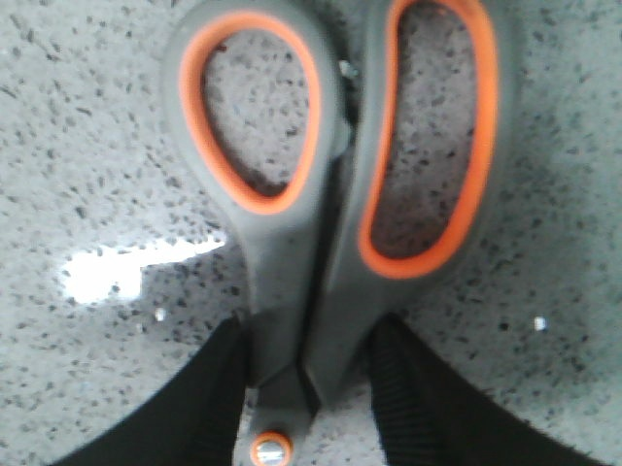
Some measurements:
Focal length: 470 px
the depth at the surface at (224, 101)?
approximately 92 mm
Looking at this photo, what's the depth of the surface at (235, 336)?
approximately 101 mm
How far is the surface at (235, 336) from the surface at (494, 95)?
approximately 69 mm
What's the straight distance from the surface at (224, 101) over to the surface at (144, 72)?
approximately 16 mm
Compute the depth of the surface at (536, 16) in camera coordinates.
approximately 87 mm
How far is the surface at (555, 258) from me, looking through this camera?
approximately 98 mm
